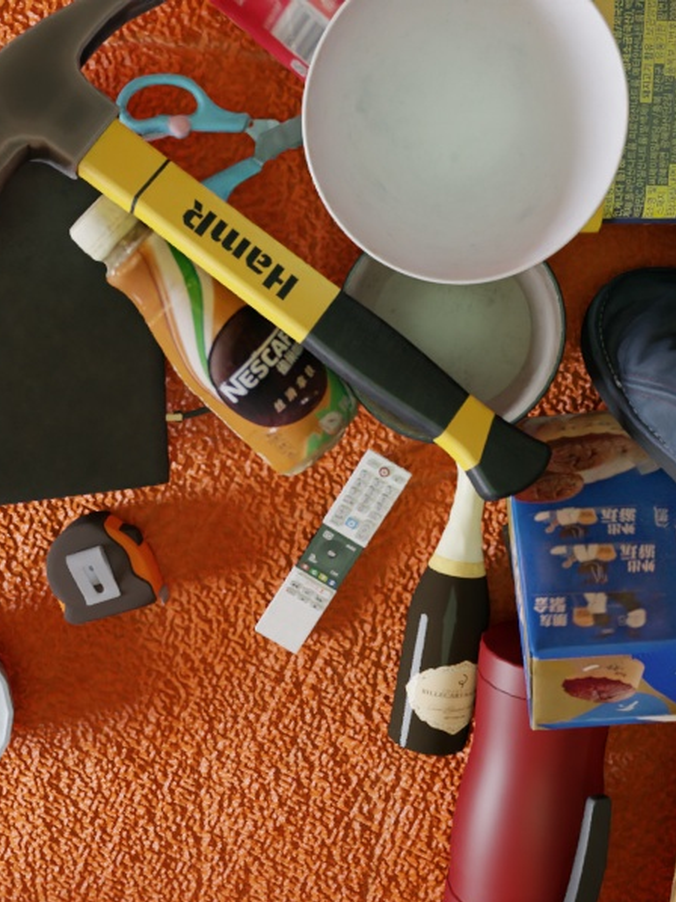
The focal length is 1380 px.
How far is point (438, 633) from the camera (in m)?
0.743
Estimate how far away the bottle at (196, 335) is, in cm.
70.0
